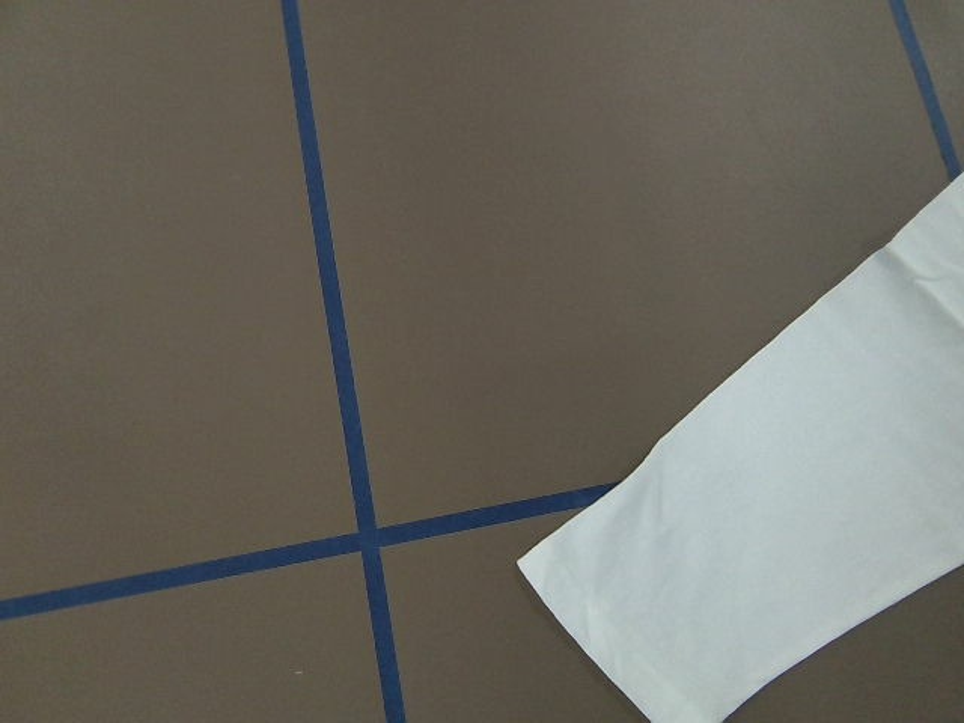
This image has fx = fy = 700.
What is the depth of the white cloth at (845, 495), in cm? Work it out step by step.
True span: about 15.6 cm
Edge pixels: (737, 370), (922, 584)
Span in the image = sqrt((922 - 737)^2 + (584 - 370)^2) = 283 px
Distance from the camera = focal length * true span / span in the image = 700 * 15.6 / 283 = 38.6 cm
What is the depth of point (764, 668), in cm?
37.7
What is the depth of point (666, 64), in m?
0.45
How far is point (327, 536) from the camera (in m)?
0.38
